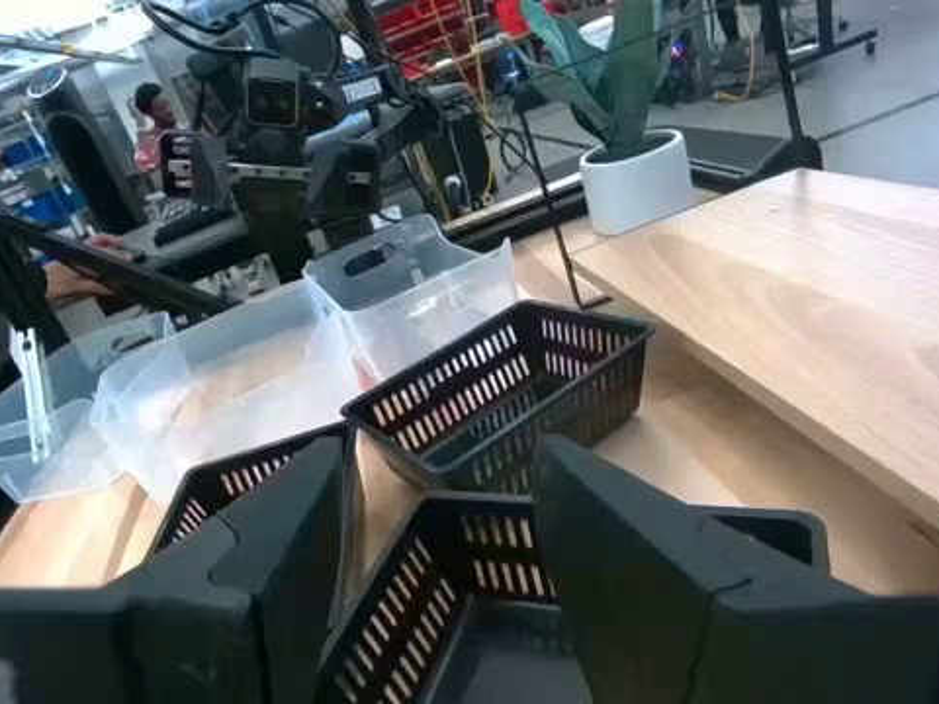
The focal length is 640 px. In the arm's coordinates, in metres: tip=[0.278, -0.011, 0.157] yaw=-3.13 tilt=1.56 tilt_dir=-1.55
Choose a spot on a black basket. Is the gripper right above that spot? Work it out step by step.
Black basket: pixel (536, 374)
Spot straight below the gripper: below the image
Gap right in the image ≈ 0.051 m
Gap up in the image ≈ 0.310 m
Image right, in the arm's axes = (cos(yaw), sin(yaw)) = (cos(-3.13), sin(-3.13)) = (-1.000, -0.012)
Image up, in the arm's axes = (-sin(yaw), cos(yaw)) = (0.012, -1.000)
Move = gap right × image right + gap up × image up = 0.051 × (-1.000, -0.012) + 0.310 × (0.012, -1.000) = (-0.047, -0.311) m
New position = tip + move = (0.278, -0.011) + (-0.047, -0.311) = (0.231, -0.322) m
Distance to move = √((-0.047)² + (-0.311)²) = 0.315 m
Lined up (within 0.02 m)? 0.315 ≥ 0.02, so no
